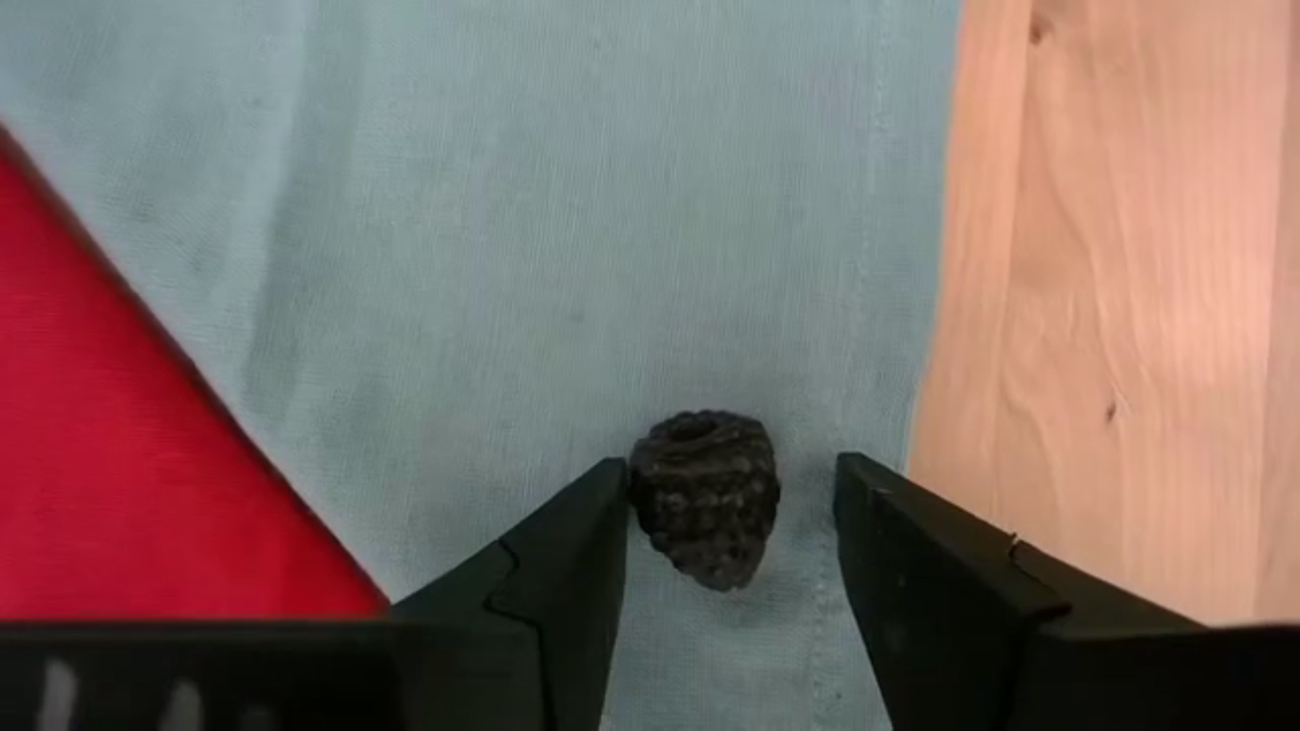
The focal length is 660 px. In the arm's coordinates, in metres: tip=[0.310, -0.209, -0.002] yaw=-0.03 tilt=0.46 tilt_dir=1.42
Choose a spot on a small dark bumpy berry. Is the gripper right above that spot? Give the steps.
Small dark bumpy berry: at (705, 488)
Spot straight below the gripper: (716, 488)
Gap right in the picture ≈ -0.004 m
Gap up in the picture ≈ 0.001 m
Picture right, in the arm's axes = (cos(yaw), sin(yaw)) = (cos(-0.03), sin(-0.03)) = (1.000, -0.030)
Picture up, in the arm's axes = (-sin(yaw), cos(yaw)) = (0.030, 1.000)
Move = gap right · picture right + gap up · picture up = -0.004 · (1.000, -0.030) + 0.001 · (0.030, 1.000) = (-0.004, 0.001) m
Goal = tip + move = (0.310, -0.209) + (-0.004, 0.001) = (0.306, -0.208) m
Distance to move = √((-0.004)² + 0.001²) = 0.004 m
Lined up (within 0.02 m)? 0.004 < 0.02, so yes
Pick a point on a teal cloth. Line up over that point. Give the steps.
Teal cloth: at (494, 226)
Spot straight below the gripper: (716, 488)
Gap right in the picture ≈ -0.036 m
Gap up in the picture ≈ 0.042 m
Picture right, in the arm's axes = (cos(yaw), sin(yaw)) = (cos(-0.03), sin(-0.03)) = (1.000, -0.030)
Picture up, in the arm's axes = (-sin(yaw), cos(yaw)) = (0.030, 1.000)
Move = gap right · picture right + gap up · picture up = -0.036 · (1.000, -0.030) + 0.042 · (0.030, 1.000) = (-0.035, 0.043) m
Goal = tip + move = (0.310, -0.209) + (-0.035, 0.043) = (0.275, -0.166) m
Distance to move = √((-0.035)² + 0.043²) = 0.055 m
Lined up to begin with (within 0.02 m)? 0.055 ≥ 0.02, so no
